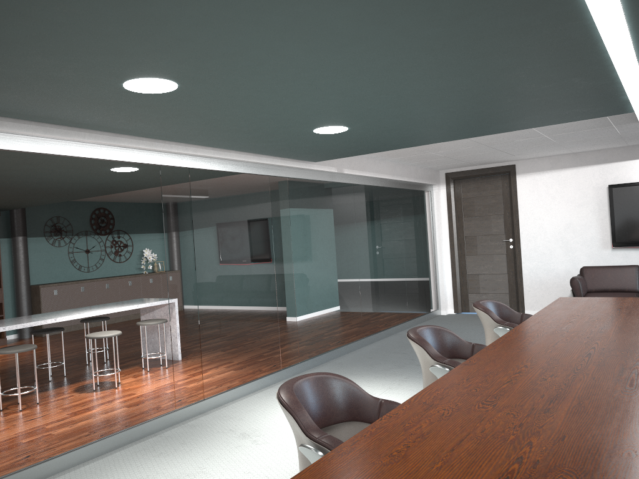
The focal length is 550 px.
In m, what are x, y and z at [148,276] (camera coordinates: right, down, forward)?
(-3.27, 0.71, 10.60)

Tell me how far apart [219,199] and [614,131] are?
419cm

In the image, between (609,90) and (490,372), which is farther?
(609,90)

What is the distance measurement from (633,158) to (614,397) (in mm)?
6301

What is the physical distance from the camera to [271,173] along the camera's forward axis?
5.07 metres

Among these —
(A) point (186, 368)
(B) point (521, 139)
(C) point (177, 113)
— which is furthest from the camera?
(B) point (521, 139)

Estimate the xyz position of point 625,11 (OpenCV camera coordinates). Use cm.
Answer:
(113, -84, 204)

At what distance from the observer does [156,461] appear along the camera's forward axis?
332 centimetres

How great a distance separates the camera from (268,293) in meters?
4.97

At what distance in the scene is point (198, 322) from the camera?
425 centimetres

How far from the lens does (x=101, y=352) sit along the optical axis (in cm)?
706

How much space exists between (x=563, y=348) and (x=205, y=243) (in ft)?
9.11

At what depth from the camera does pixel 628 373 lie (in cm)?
200

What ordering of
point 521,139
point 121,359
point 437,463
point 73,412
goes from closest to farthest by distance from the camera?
1. point 437,463
2. point 73,412
3. point 521,139
4. point 121,359

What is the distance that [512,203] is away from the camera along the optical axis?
788 cm

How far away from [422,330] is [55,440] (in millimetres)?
2681

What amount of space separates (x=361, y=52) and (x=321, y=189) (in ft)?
11.5

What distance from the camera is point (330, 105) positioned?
3186 mm

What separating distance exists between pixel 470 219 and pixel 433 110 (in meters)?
5.04

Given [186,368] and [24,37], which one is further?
[186,368]

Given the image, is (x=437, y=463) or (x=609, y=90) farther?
(x=609, y=90)

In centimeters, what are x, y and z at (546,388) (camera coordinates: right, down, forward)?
(77, 51, 189)

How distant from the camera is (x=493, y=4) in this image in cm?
190
